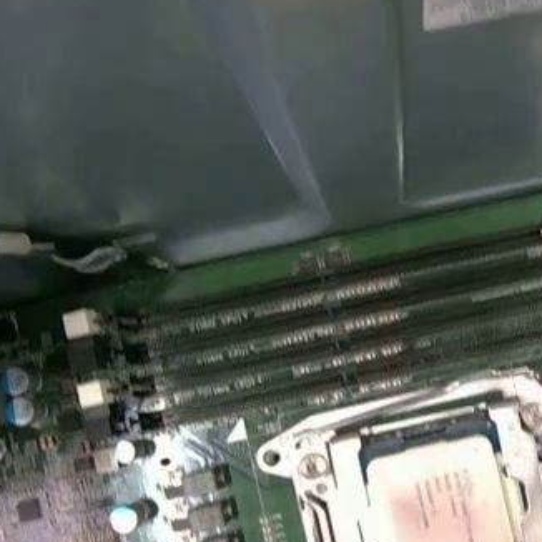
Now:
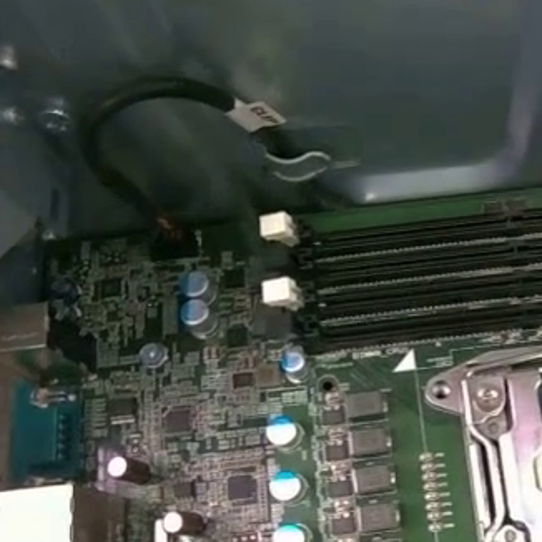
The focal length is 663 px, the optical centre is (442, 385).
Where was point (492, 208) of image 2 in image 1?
[306, 266]
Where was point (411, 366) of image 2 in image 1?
[242, 435]
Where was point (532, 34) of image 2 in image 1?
[285, 155]
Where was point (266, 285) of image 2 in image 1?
[81, 389]
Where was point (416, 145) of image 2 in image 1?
[210, 224]
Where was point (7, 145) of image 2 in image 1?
out of view
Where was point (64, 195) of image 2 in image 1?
out of view
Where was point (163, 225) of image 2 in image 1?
out of view
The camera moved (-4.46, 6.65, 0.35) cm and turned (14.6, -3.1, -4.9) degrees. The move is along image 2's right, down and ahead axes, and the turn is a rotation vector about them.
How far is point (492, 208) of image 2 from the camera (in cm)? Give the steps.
Match in image 1: (306, 266)
Lens distortion: small
With the camera's turn undone = (306, 266) rotated by (-14.6, 3.1, 4.9) degrees = (348, 427)
Disparity in y = 427 - 208 = 219 px
Pixels from centre = 427 - 385 = 42 px
Depth = (focal length * move down - pixels from centre * move ahead) / disparity = (663 * 6.65 - 42 * 0.35) / 219 = (4408.95 - 14.7) / 219 = 4394.25 / 219 = 20.1 cm
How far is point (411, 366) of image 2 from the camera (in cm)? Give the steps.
Match in image 1: (242, 435)
Lens distortion: small
With the camera's turn undone = (242, 435) rotated by (-14.6, 3.1, 4.9) degrees = (261, 593)
Disparity in y = 593 - 366 = 227 px
Pixels from centre = 593 - 385 = 208 px
Depth = (focal length * move down - pixels from centre * move ahead) / disparity = (663 * 6.65 - 208 * 0.35) / 227 = (4408.95 - 72.8) / 227 = 4336.15 / 227 = 19.1 cm
